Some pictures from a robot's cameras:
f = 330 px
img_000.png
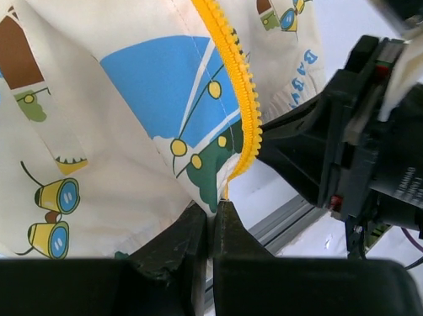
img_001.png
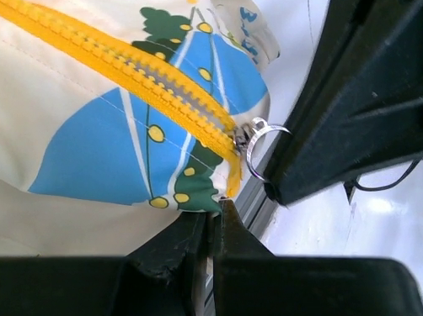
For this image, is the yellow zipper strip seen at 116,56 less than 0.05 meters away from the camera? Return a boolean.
False

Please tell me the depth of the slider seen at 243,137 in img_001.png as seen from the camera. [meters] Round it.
Approximately 0.13 meters

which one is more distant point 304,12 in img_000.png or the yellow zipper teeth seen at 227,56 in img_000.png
Point 304,12 in img_000.png

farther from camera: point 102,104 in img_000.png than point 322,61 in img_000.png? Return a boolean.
False

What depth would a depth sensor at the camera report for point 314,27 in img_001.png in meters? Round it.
Approximately 0.41 meters

